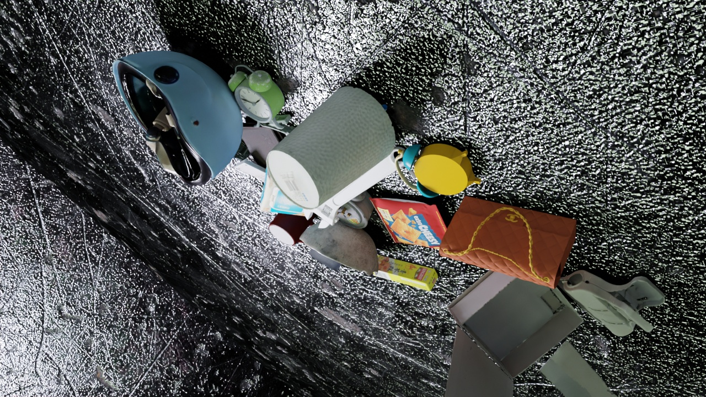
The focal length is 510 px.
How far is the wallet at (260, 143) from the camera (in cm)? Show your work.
Opposite edges: (243, 125), (276, 144)
Actual span: about 7.7 cm
Apparent span = sqrt((276 - 243)^2 + (144 - 125)^2) = 38 px
Depth = focal length * actual span / apparent span = 510 * 7.7 / 38 = 103.3 cm
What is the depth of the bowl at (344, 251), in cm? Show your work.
Opposite edges: (299, 237), (378, 268)
Actual span: about 17.8 cm
Apparent span = sqrt((378 - 299)^2 + (268 - 237)^2) = 85 px
Depth = focal length * actual span / apparent span = 510 * 17.8 / 85 = 106.8 cm
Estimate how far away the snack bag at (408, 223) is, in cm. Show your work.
Opposite edges: (370, 199), (439, 245)
Actual span: about 15.3 cm
Apparent span = sqrt((439 - 370)^2 + (245 - 199)^2) = 83 px
Depth = focal length * actual span / apparent span = 510 * 15.3 / 83 = 94.0 cm
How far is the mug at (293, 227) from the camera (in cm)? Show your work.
Opposite edges: (269, 224), (312, 224)
Actual span: about 9.9 cm
Apparent span = 312 - 269 = 43 px
Depth = focal length * actual span / apparent span = 510 * 9.9 / 43 = 117.4 cm
